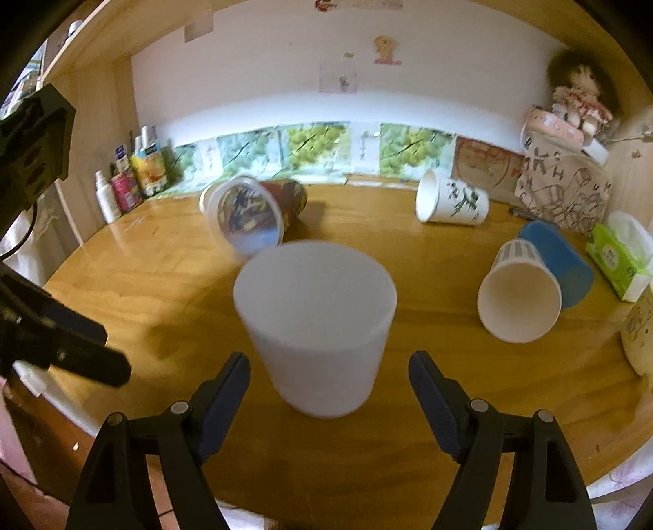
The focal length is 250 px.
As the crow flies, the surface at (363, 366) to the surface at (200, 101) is 634 millimeters.
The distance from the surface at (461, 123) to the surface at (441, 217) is 274 millimeters.
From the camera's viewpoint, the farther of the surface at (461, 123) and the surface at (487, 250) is the surface at (461, 123).
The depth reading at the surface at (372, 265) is 105 millimeters.
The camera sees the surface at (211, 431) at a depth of 67 millimeters.
